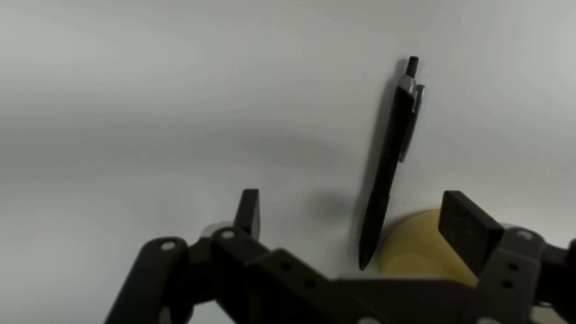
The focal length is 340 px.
Input: Can you tell how far the mug at 417,248 is from the camera? No need to be exact.
Output: around 193 millimeters
Input: From this vantage point, how far off is the pen at 389,161? No need to be exact.
Output: around 209 millimeters
Input: what is the distance from camera to the surface at 416,76 minus the distance to the surface at 409,313
No need to be exact.
Output: around 108 millimeters
Input: Is it the surface at 390,101 or the surface at 335,210 that's farther from the camera?
Output: the surface at 335,210
Input: I'd like the distance from the camera to the surface at 420,190. No need to be exact.
Output: around 220 millimeters
Input: Tell me the distance from the viewpoint to the surface at 396,208. No need to be exact.
Output: around 226 millimeters
Input: Distance of the surface at 396,208 relative to the pen at 389,161? No need to be exact.
Output: around 37 millimeters
